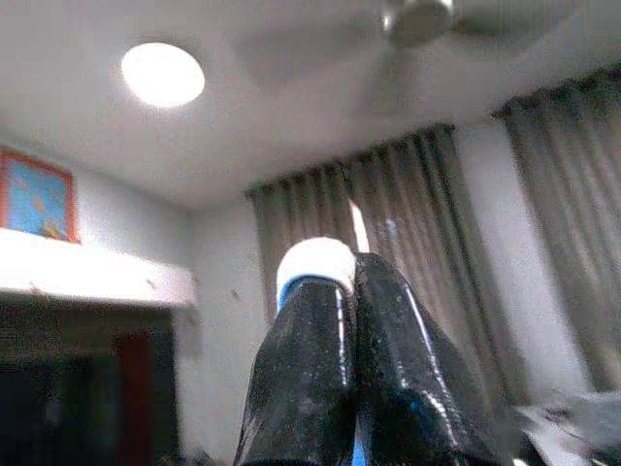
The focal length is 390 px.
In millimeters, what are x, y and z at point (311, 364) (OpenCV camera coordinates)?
(0, 20, 59)

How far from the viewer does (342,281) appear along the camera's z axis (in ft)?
0.257

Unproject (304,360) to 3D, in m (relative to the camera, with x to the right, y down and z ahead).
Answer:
(-0.001, 0.020, 0.060)

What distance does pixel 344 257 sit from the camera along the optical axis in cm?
8.6

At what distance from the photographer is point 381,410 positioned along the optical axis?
0.059m

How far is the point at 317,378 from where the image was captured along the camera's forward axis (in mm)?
58

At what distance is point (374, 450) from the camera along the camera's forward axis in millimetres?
61

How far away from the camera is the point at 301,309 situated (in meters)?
0.068

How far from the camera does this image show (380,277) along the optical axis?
79mm

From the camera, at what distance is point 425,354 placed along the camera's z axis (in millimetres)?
60

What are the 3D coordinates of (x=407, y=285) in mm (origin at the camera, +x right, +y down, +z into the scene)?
(19, 11, 78)

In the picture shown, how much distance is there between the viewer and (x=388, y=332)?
0.064 m
